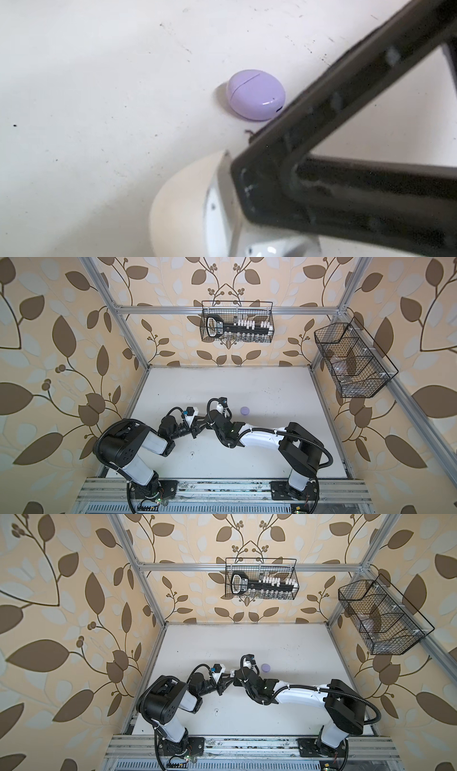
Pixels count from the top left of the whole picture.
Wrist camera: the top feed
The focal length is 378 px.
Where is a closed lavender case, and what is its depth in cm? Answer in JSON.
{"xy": [254, 101], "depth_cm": 29.8}
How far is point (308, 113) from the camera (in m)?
0.085
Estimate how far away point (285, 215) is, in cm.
8.9
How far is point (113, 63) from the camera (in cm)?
32.7
